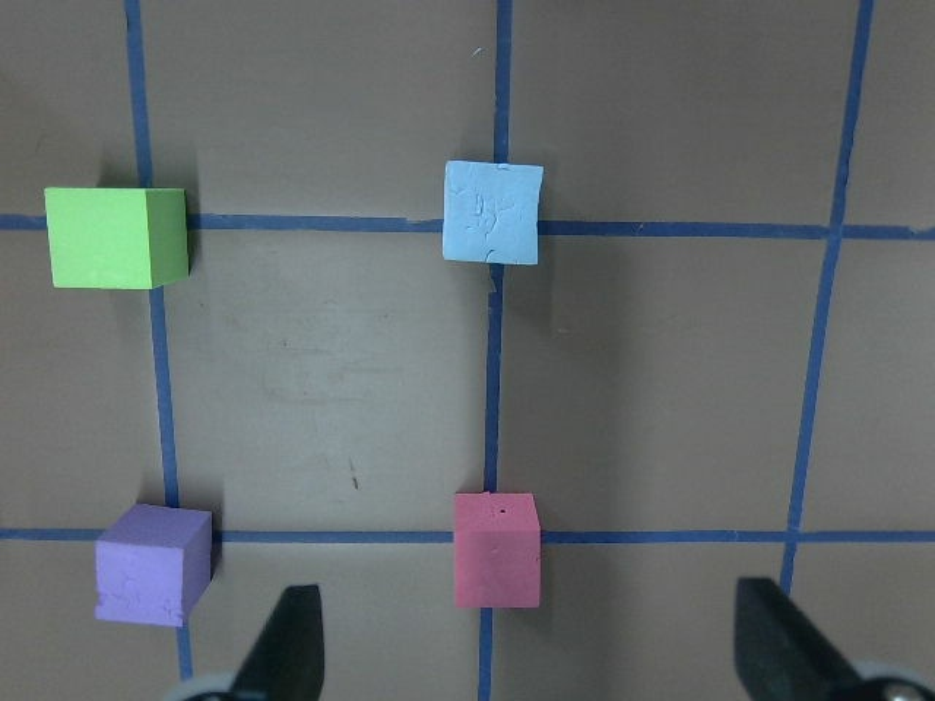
To approach the purple cube near [154, 554] from the side facing the top blue block near [491, 197], do I come in from the left or right, in the camera view?
right
If a cloth is pulled across the picture starting from the left edge, which gets covered first: the purple cube near [154, 554] or the top blue block near [491, 197]?
the purple cube
